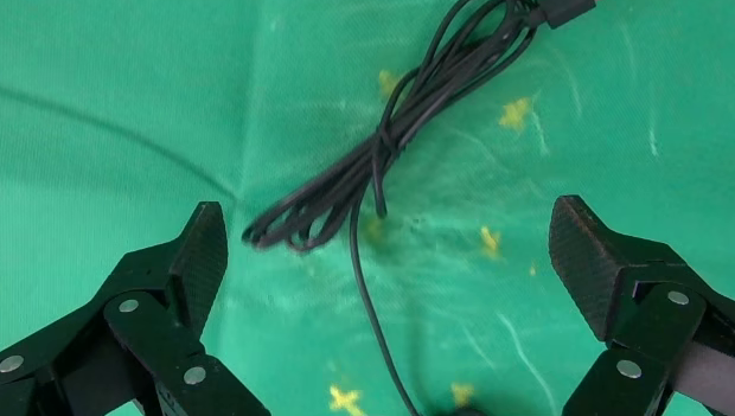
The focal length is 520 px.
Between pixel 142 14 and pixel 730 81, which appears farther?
pixel 730 81

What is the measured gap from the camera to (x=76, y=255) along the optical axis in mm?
210

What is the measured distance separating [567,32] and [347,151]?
0.360ft

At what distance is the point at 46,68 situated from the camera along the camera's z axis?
18.9 centimetres

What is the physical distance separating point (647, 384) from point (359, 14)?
170 millimetres

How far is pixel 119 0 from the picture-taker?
188 millimetres

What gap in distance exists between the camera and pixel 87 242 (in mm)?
209

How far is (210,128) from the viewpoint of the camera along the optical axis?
20.7 centimetres

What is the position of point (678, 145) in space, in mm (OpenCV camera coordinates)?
(151, -31, 252)

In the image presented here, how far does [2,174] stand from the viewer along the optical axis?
0.643ft

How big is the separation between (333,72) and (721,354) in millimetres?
161

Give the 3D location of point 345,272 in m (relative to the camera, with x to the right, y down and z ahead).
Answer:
(-0.010, 0.029, 0.236)

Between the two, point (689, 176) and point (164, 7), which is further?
point (689, 176)

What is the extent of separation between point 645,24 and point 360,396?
0.219 m

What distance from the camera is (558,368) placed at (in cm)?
27.4

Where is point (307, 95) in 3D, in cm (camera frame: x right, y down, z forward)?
(-2.5, -4.6, 21.1)

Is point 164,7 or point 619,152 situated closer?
point 164,7

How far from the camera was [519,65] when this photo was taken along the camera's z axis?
22.6 cm

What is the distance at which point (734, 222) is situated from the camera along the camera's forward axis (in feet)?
0.885

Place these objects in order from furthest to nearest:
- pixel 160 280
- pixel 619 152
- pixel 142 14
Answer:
pixel 619 152
pixel 142 14
pixel 160 280

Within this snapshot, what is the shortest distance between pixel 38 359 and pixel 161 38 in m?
0.143

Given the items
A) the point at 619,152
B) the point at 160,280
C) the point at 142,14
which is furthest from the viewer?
the point at 619,152

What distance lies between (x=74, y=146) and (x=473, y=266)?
0.591 feet
